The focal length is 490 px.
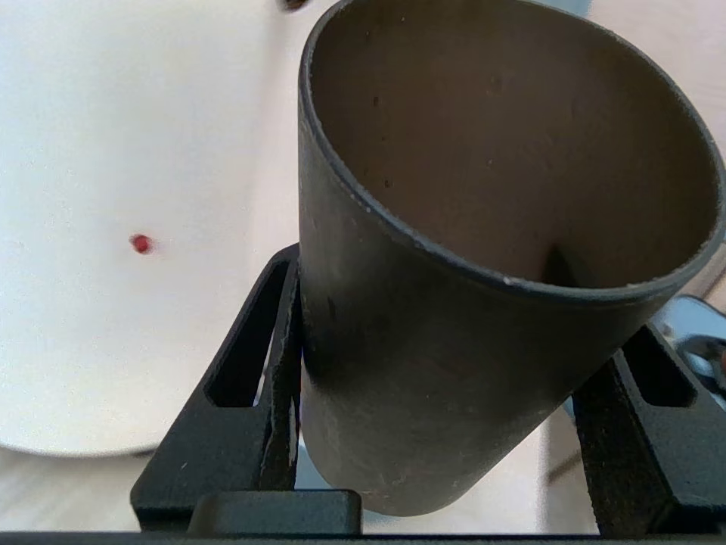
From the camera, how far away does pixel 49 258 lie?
182mm

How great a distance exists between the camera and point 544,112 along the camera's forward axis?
0.121m

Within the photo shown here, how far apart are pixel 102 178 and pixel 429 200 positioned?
4.29 inches

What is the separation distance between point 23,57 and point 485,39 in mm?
127

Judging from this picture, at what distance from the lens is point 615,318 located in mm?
70

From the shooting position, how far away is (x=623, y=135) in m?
0.107

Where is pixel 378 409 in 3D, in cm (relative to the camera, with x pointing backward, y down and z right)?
(-10.2, 2.8, 0.3)

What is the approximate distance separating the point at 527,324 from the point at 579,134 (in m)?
0.069

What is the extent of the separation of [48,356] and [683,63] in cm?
128.3

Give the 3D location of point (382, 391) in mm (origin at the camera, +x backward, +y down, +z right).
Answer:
(-97, 23, 4)

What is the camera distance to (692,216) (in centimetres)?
8.7

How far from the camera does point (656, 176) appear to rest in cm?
10.0

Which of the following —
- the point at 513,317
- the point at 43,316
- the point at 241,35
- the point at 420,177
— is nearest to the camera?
the point at 513,317

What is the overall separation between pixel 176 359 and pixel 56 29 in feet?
0.463

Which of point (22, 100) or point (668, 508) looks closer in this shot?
point (668, 508)

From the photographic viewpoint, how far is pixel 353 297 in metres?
0.083

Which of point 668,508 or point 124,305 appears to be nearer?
point 668,508

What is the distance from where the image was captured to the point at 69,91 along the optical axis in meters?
0.149

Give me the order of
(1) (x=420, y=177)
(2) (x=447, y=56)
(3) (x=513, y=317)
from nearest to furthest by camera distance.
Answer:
(3) (x=513, y=317) → (2) (x=447, y=56) → (1) (x=420, y=177)

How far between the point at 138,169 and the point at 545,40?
0.437 feet

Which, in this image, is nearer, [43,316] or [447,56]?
[447,56]

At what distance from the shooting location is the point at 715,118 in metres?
1.068

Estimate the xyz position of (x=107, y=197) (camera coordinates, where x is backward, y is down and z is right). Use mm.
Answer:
(-172, -26, -87)
